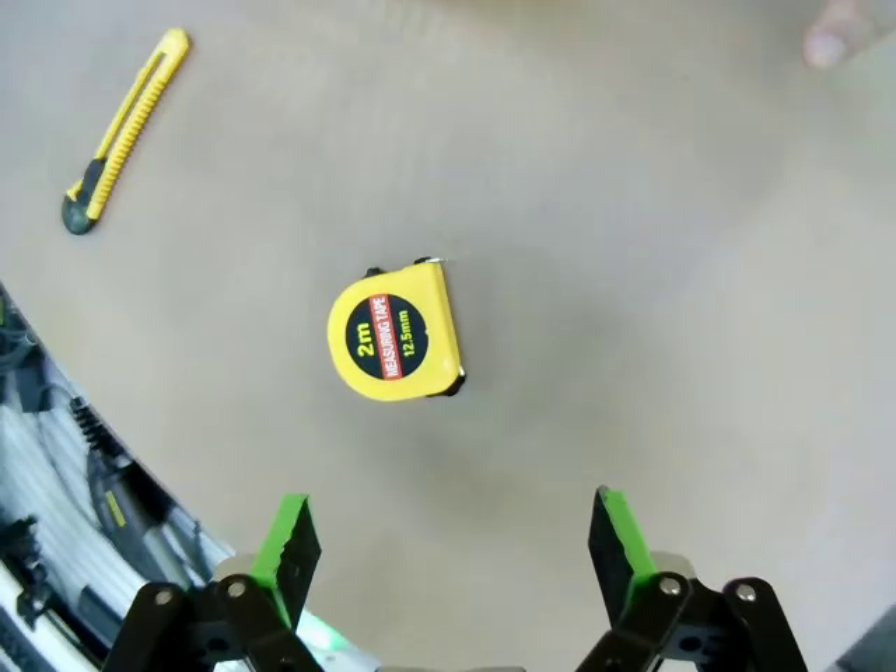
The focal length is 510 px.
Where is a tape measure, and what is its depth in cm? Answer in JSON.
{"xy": [389, 328], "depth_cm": 22.6}
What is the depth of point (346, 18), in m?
0.22
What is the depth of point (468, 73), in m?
0.22
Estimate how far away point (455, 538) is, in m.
0.26
